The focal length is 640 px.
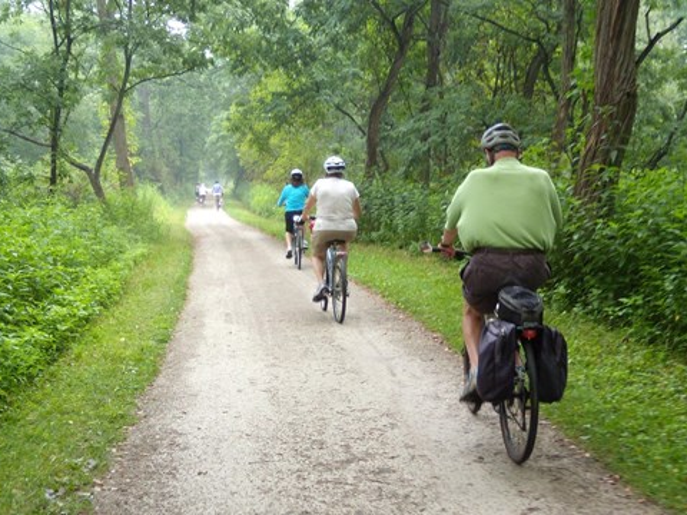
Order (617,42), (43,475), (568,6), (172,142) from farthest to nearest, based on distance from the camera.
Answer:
(172,142) > (568,6) > (617,42) > (43,475)

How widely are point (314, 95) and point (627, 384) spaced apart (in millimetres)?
16237

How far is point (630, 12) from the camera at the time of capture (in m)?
7.77

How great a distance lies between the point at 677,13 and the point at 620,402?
685 inches

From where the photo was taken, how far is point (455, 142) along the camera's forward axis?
17896mm

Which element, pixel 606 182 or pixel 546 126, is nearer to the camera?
pixel 606 182

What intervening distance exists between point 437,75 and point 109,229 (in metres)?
10.8

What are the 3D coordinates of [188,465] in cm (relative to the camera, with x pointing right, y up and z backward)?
(-106, -142, -436)

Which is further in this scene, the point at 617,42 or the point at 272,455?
the point at 617,42

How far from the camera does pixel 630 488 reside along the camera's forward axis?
3.84 metres

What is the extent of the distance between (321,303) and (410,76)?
14.3 m

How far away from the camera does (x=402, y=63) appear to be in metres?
19.8

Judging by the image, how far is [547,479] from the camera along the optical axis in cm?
400

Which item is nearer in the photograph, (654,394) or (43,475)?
(43,475)

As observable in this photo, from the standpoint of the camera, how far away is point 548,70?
18.9m

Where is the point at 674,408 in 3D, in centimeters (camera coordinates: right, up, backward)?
(251, -115, -497)

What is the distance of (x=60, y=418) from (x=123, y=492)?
4.82ft

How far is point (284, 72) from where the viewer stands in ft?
68.4

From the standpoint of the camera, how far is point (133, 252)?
46.2 feet

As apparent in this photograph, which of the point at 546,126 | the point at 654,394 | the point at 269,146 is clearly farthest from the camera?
the point at 269,146

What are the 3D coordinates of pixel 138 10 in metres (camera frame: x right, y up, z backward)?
(-5.56, 6.68, -17.21)

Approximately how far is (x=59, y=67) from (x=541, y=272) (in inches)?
588

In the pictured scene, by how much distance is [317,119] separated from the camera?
22809mm
